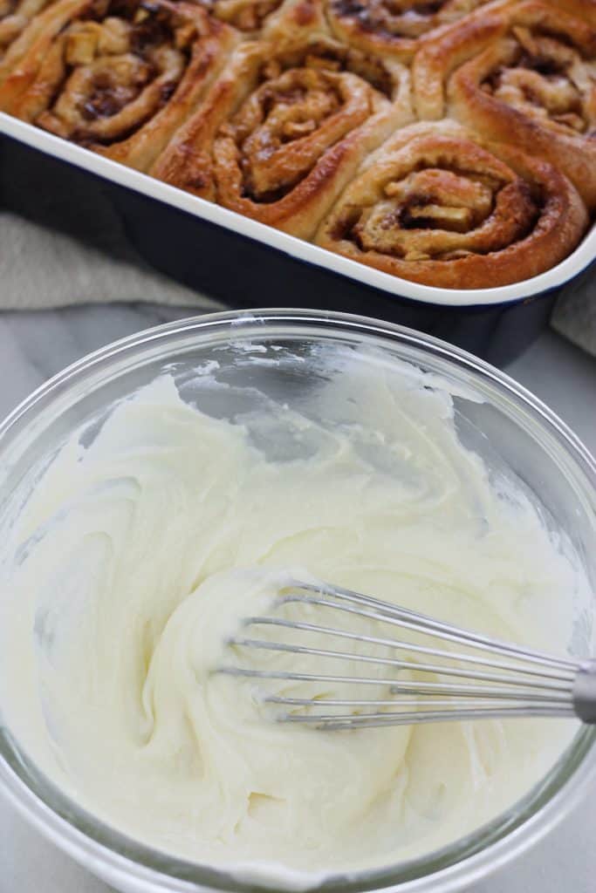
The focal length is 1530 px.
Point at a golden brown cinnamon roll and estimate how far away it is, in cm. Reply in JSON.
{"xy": [455, 210], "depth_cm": 54.4}
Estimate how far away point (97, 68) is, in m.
0.59
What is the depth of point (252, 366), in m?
0.50
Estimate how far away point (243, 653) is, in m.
0.47
